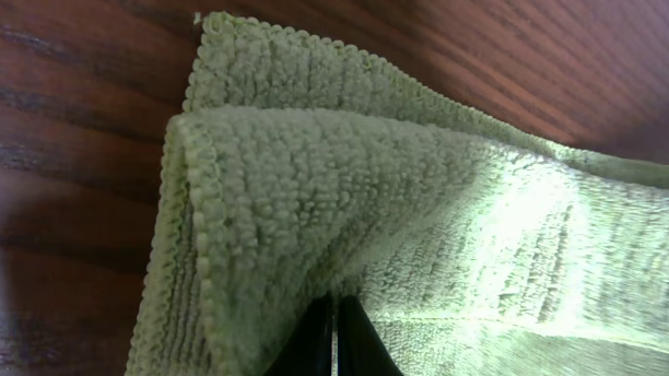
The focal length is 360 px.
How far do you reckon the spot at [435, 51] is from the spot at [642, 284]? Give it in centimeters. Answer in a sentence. The real-world distance between the spot at [435, 51] and the spot at [642, 284] is approximately 13.1 cm.
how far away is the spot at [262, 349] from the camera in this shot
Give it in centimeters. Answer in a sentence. Seen from the camera, the spot at [262, 349] lies at a depth of 7.7 cm.
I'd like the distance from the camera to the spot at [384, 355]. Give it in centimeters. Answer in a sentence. Along the camera's viewing axis, the spot at [384, 355] is 6.2 cm out.
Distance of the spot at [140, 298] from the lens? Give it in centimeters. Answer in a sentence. The camera sees the spot at [140, 298] at a depth of 7.3 cm.
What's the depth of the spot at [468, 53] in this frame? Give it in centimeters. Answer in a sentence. Looking through the camera, the spot at [468, 53] is about 10.8 cm away.
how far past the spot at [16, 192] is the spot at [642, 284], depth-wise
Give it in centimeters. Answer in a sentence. Taking the spot at [16, 192] as the reference, the spot at [642, 284] is farther away by 8.3 cm.
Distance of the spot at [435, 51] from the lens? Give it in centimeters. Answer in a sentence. The spot at [435, 51] lies at roughly 10.1 cm from the camera.
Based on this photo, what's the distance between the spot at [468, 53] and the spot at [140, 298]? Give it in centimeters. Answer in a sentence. The direct distance between the spot at [468, 53] and the spot at [140, 298] works out to 10.9 cm.
